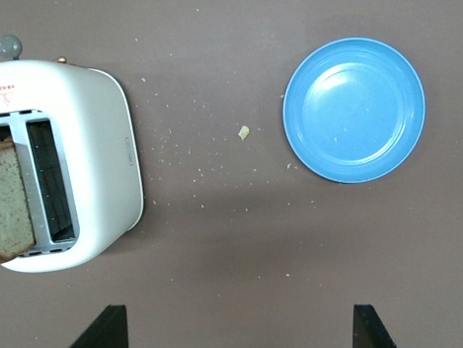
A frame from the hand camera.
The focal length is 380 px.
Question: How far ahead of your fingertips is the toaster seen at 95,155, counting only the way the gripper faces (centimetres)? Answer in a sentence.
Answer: The toaster seen at 95,155 lies ahead of the gripper tips, along the gripper axis, by 24.6 cm.

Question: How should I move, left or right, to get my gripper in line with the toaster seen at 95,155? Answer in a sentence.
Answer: Relative to the end effector, the toaster seen at 95,155 falls on the left.

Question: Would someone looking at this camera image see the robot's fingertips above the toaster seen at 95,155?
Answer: No.

